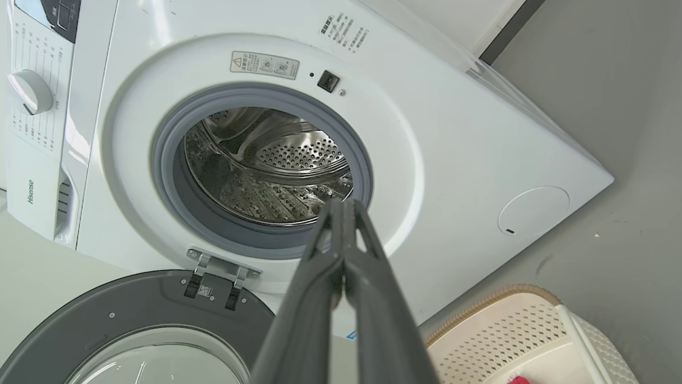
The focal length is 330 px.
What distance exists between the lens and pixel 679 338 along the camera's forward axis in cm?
39.9

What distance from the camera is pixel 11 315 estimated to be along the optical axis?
2.997ft

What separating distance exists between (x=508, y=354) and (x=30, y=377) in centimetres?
72.9

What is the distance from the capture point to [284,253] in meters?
0.64

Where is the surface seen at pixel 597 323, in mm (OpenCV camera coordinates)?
(382, 196, 491)

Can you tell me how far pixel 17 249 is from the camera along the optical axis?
1027mm

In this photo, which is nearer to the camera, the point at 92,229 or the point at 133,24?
the point at 133,24

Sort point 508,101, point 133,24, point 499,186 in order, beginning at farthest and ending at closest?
point 499,186, point 508,101, point 133,24

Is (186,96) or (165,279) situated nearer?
(186,96)

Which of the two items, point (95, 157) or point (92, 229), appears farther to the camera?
point (92, 229)

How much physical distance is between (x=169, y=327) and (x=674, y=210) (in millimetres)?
789

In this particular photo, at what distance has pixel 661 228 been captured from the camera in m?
0.46

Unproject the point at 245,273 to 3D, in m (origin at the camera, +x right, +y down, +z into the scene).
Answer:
(-0.190, 0.160, 0.658)

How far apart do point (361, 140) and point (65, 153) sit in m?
0.43

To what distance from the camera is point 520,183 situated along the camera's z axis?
51.6cm

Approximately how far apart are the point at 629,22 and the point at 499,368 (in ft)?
2.29

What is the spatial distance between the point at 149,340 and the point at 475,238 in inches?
22.41

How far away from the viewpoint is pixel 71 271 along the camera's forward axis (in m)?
1.06

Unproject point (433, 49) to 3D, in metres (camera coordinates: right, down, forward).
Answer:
(0.110, -0.170, 0.401)

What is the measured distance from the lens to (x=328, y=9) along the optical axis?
1.188 ft

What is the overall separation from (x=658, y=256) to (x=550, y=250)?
6.40 inches

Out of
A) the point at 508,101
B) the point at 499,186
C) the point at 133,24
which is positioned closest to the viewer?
the point at 133,24

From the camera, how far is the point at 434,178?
0.51 metres
